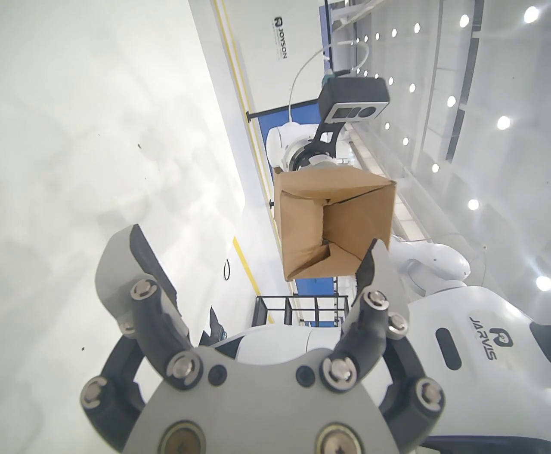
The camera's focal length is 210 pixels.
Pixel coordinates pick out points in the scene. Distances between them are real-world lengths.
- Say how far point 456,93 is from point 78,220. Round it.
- 579 centimetres
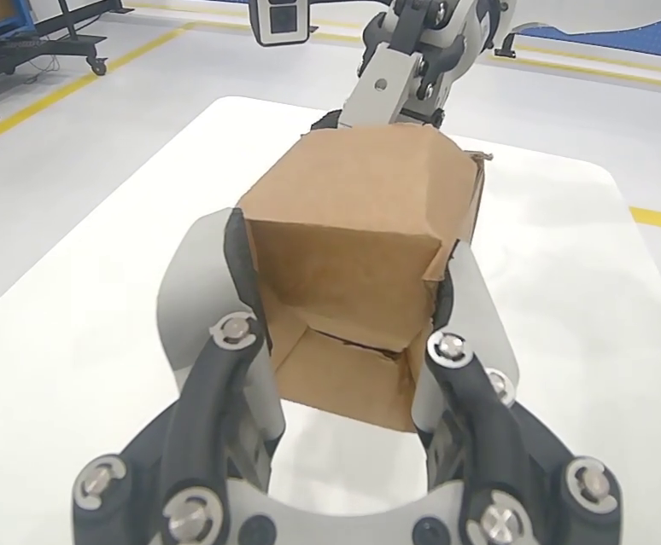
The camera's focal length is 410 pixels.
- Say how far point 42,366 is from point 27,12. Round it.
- 303 centimetres
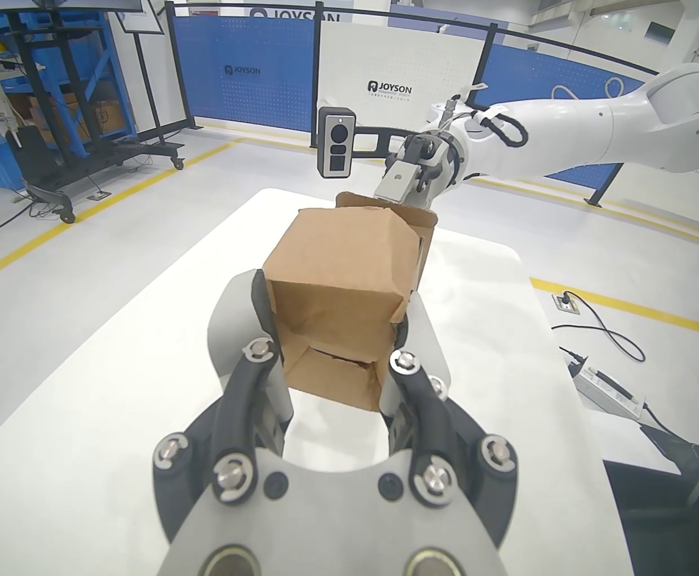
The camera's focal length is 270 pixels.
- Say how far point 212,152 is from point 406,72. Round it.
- 187 centimetres
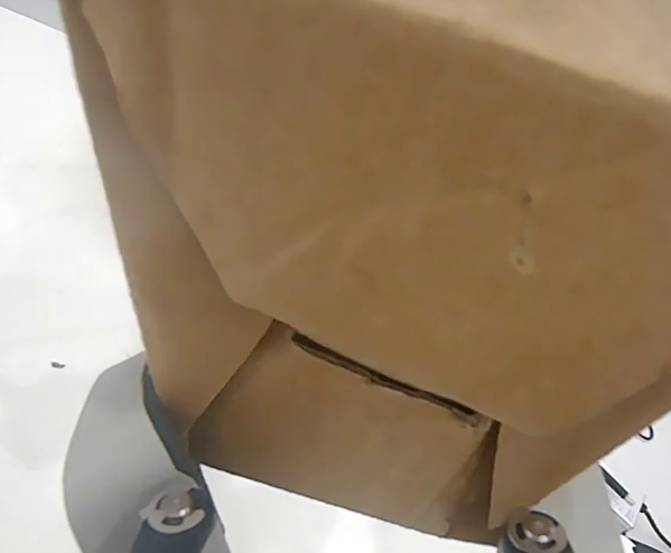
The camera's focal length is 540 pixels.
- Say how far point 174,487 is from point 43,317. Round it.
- 27 centimetres
